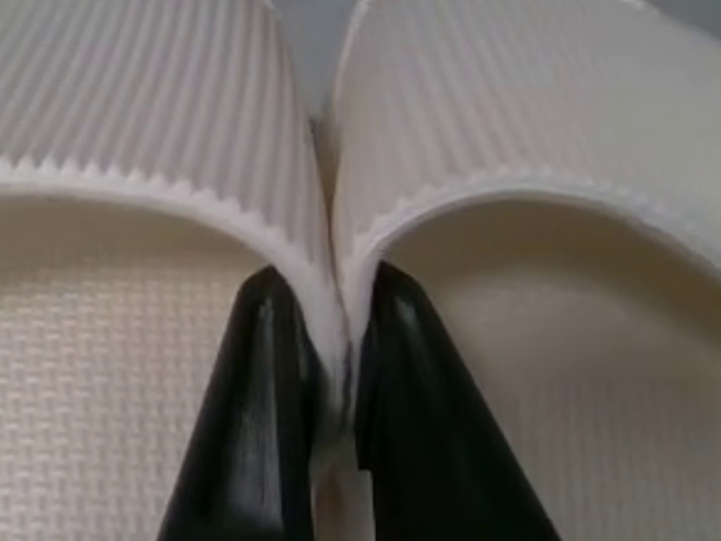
How far away from the viewer does the spot at pixel (60, 376) sit?
Answer:
about 12.0 cm
depth from camera for the spot at pixel (72, 428)
Answer:
about 11.8 cm
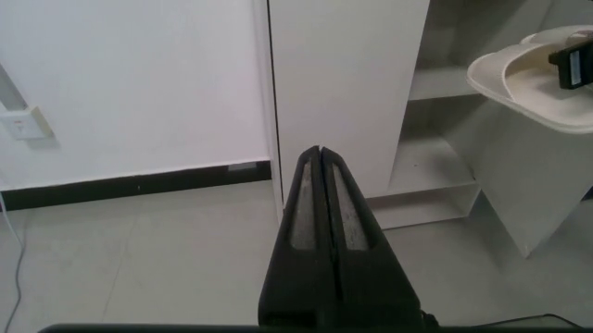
How far away from the viewer does the spot at pixel (481, 100) sit?
Answer:
about 73.1 cm
depth from camera for the spot at pixel (190, 20)
Answer:
about 71.4 cm
